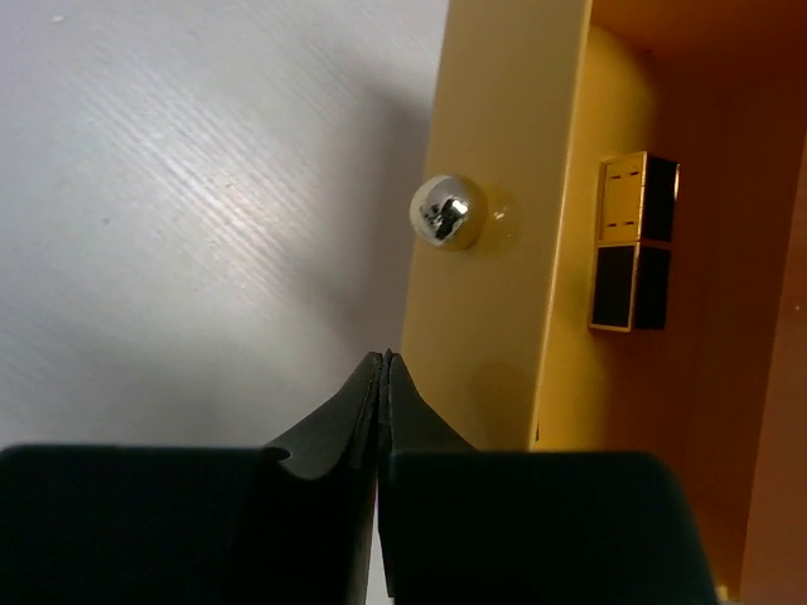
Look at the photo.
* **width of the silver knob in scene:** 2.2 cm
